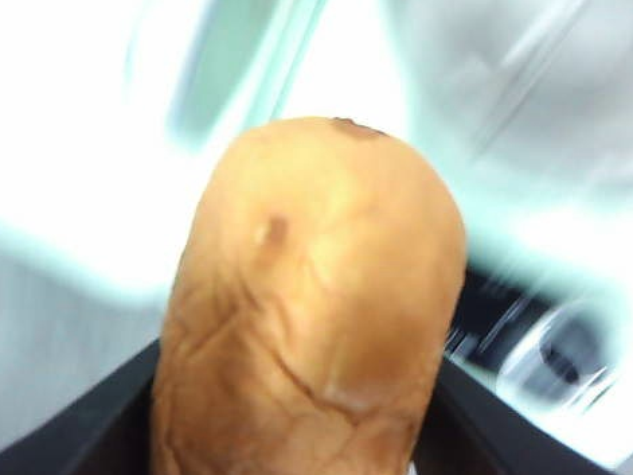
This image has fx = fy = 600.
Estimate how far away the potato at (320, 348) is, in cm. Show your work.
Physical span ≈ 4.0 cm
Edge pixels: (169, 305), (433, 380)
Span in the image = √((433 − 169)² + (380 − 305)²) = 274 px
Depth = focal length × physical span ÷ span in the image = 600 × 4.0 ÷ 274 = 8.8 cm
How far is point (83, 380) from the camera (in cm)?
31.7
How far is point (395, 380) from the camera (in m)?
0.084
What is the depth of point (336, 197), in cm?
8.3
